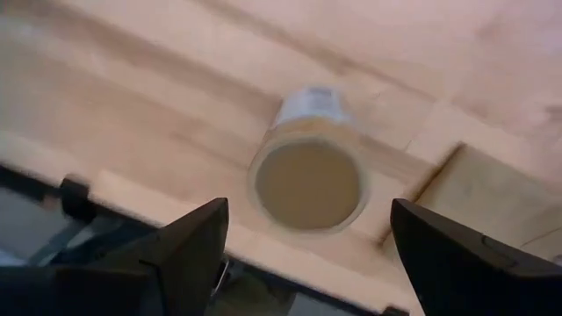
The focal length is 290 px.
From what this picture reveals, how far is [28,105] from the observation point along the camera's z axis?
264mm

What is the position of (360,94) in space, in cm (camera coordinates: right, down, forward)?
(6.0, -5.1, 22.0)

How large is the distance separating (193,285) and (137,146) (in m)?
0.230

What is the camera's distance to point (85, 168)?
28.9 centimetres

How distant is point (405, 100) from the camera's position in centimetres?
21.7

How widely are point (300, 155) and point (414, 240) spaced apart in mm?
59

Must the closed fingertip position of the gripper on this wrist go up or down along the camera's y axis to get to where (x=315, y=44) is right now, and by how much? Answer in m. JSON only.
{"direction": "up", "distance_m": 0.103}

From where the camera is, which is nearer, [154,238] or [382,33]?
[154,238]

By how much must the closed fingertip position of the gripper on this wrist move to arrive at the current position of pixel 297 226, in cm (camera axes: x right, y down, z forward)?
(-0.3, 1.5, 3.4)

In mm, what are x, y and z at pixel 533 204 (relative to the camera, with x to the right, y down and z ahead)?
(197, 36, 221)

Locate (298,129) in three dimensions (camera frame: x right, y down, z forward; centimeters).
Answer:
(0.7, -1.4, 12.9)

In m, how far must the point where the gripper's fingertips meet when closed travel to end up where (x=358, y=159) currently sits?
0.033

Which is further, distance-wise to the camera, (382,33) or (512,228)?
(512,228)

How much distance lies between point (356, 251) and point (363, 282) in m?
0.046

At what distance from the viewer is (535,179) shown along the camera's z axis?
0.231m

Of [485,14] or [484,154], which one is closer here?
[485,14]

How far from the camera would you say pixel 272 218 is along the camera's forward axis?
0.471ft

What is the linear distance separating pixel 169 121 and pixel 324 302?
261mm

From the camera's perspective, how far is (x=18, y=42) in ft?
0.778

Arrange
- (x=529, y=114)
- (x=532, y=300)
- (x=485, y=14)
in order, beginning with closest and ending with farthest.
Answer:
(x=532, y=300) → (x=485, y=14) → (x=529, y=114)

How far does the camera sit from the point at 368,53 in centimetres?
20.6

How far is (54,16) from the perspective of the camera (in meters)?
0.223

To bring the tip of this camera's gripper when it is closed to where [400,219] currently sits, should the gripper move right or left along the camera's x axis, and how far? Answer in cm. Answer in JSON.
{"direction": "right", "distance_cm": 2.9}

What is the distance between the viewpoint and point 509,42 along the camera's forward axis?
0.191 meters

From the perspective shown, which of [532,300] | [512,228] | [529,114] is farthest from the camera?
[512,228]

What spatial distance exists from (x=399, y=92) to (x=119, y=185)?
0.921 feet

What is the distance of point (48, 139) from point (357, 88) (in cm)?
29.7
